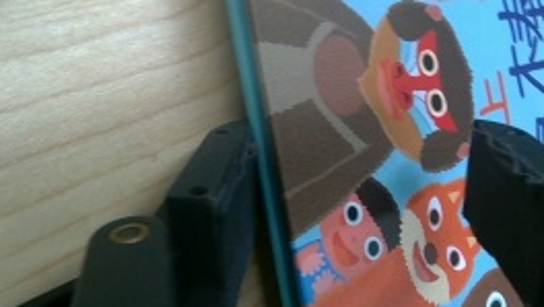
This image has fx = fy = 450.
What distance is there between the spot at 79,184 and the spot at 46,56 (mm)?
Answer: Roughly 26 millimeters.
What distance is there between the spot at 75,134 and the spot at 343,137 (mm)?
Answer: Roughly 54 millimeters.
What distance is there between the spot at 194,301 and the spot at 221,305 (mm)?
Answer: Roughly 5 millimeters.
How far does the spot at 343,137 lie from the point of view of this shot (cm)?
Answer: Roughly 9.2 centimeters.
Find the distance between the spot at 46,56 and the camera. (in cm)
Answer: Roughly 9.2 centimeters.
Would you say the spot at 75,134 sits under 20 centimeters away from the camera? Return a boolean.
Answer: True
